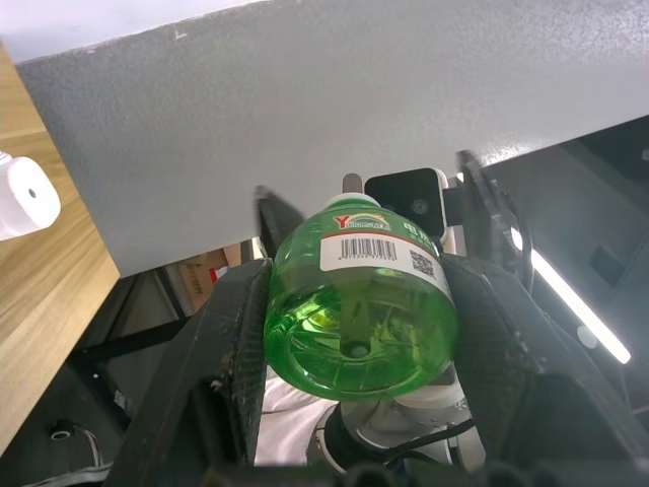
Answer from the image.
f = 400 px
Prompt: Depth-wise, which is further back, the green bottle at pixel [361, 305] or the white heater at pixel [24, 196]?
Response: The white heater

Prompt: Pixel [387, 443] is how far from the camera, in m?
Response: 0.255m

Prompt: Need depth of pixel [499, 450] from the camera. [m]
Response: 0.067m

